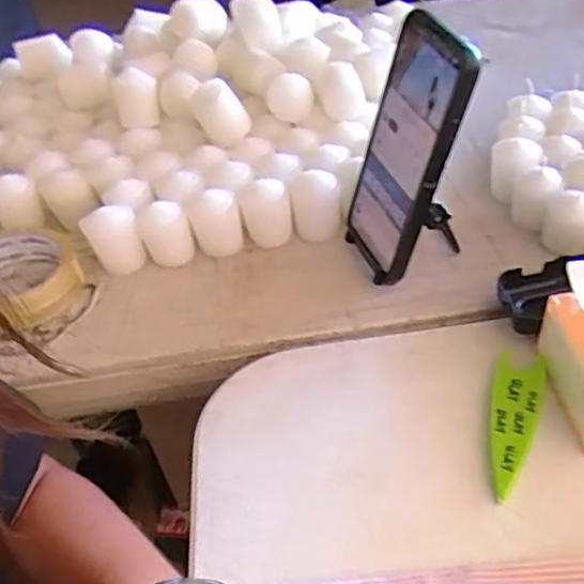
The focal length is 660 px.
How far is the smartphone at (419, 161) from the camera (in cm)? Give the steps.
Opposite edges: (428, 11), (393, 285)
Actual size across the view ≈ 18.6 cm
Size in the image = √((428 − 393)² + (285 − 11)²) = 276 px
Depth = focal length × actual size / size in the image = 660 × 18.6 / 276 = 44.5 cm
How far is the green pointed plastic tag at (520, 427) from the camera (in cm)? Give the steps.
Opposite edges: (516, 365), (501, 503)
Actual size across the view ≈ 8.4 cm
Size in the image = √((516 − 501)² + (503 − 365)²) = 139 px
Depth = focal length × actual size / size in the image = 660 × 8.4 / 139 = 39.9 cm
